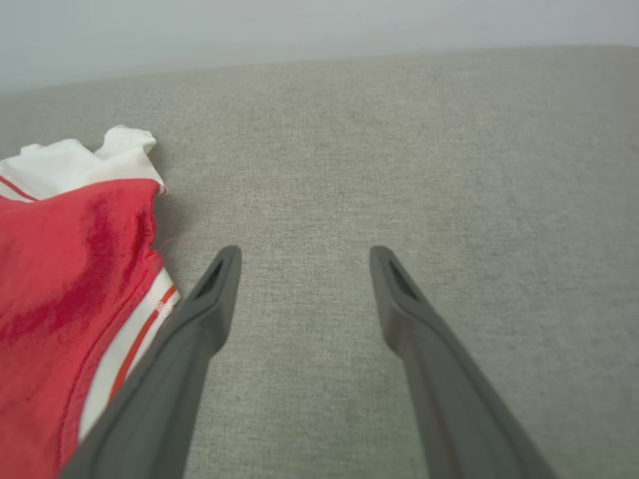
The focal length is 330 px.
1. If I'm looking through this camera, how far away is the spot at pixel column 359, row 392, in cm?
around 14.9 centimeters
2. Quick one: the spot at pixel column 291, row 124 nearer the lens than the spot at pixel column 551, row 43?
yes
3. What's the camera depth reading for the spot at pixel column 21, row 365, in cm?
around 13.5 centimeters
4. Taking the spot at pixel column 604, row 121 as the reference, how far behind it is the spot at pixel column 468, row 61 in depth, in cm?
around 5.3 centimeters
